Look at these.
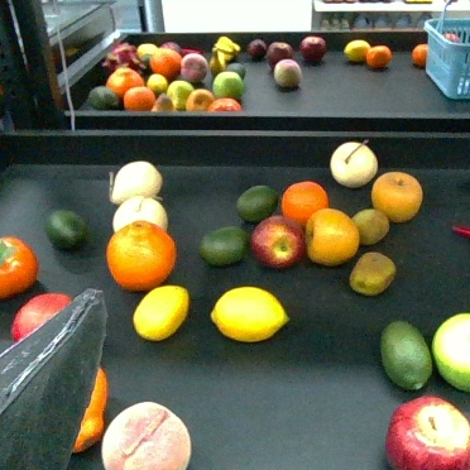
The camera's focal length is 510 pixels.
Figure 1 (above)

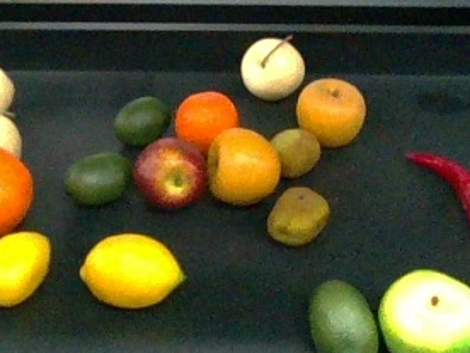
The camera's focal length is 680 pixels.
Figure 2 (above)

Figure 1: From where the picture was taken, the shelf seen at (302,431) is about 53.5cm away.
